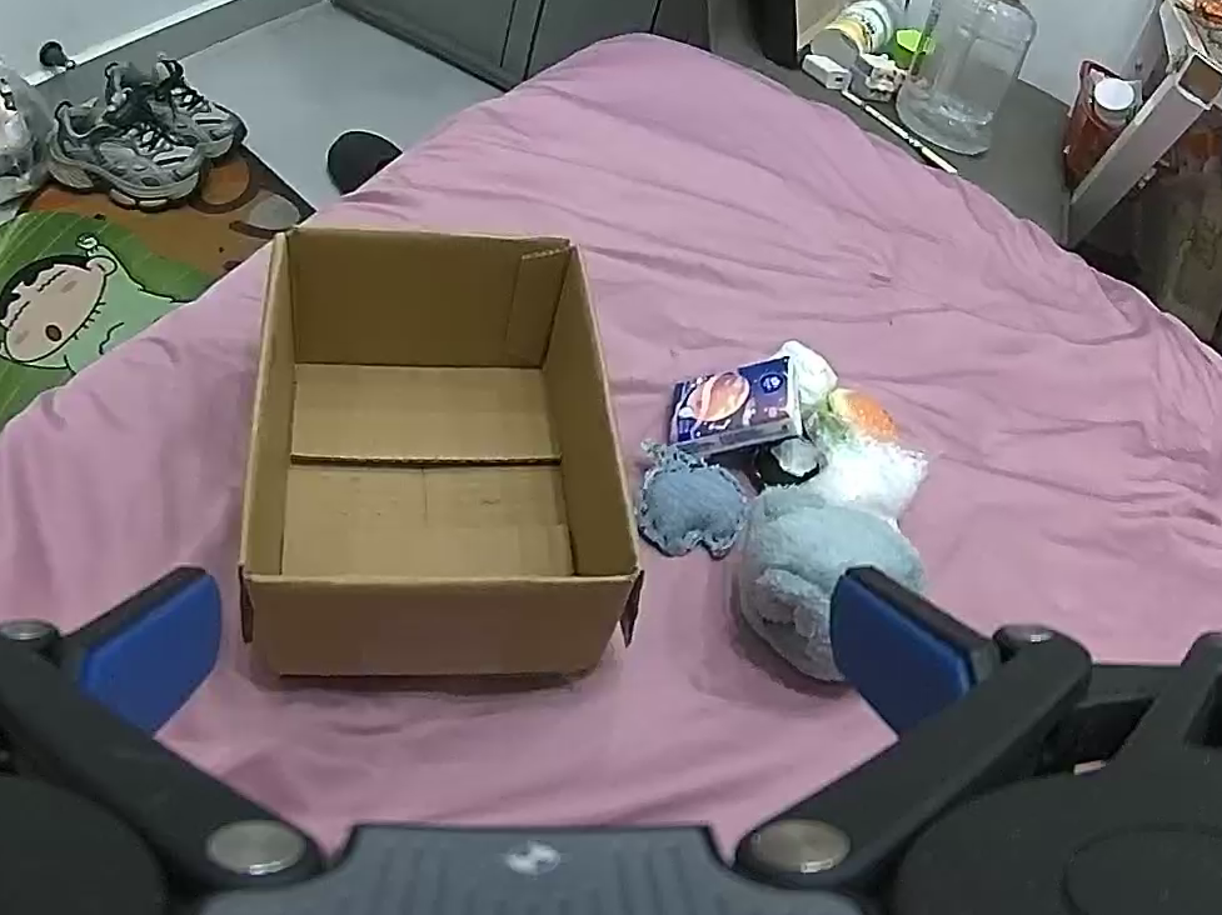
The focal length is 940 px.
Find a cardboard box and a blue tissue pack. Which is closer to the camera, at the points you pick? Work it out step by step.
Cardboard box: pixel (439, 504), depth: about 46.5 cm
Blue tissue pack: pixel (731, 408), depth: about 51.3 cm
Depths: 46.5 < 51.3
Answer: cardboard box
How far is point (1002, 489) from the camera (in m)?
0.531
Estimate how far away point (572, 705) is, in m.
0.405
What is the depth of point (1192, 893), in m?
0.045
